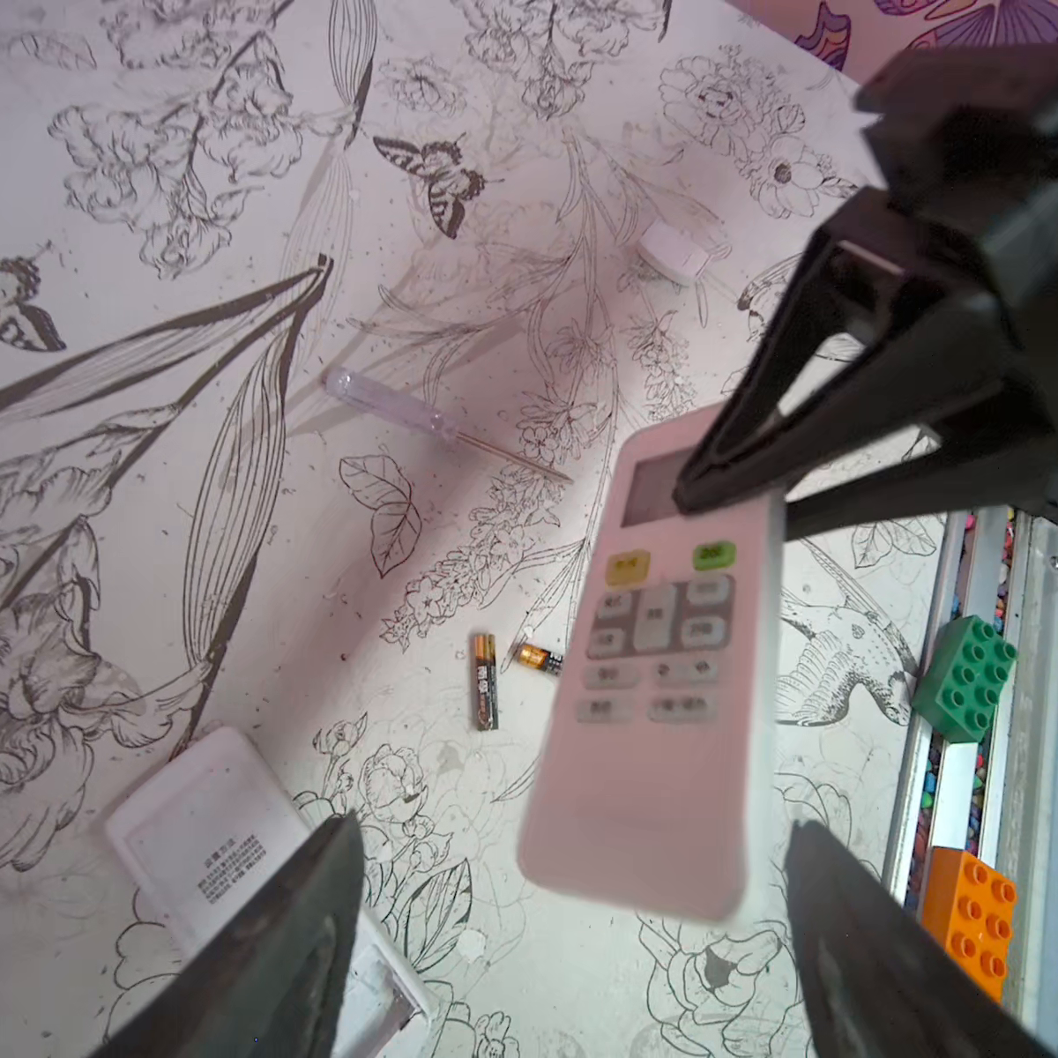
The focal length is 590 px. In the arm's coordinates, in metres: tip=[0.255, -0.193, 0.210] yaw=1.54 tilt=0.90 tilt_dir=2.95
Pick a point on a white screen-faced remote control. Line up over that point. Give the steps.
White screen-faced remote control: at (643, 828)
Spot straight below the gripper: (528, 843)
Error right in the image ~ 0.020 m
Error up in the image ~ 0.003 m
Image right, in the arm's axes = (cos(yaw), sin(yaw)) = (cos(1.54), sin(1.54)) = (0.031, 1.000)
Image up, in the arm's axes = (-sin(yaw), cos(yaw)) = (-1.000, 0.031)
Move = error right * image right + error up * image up = 0.020 * (0.031, 1.000) + 0.003 * (-1.000, 0.031) = (-0.002, 0.020) m
New position = tip + move = (0.255, -0.193) + (-0.002, 0.020) = (0.253, -0.173) m
Distance to move = sqrt((-0.002)**2 + 0.020**2) = 0.02010 m
Lined up before the move (within 0.02 m)? 0.02010 >= 0.02, so no
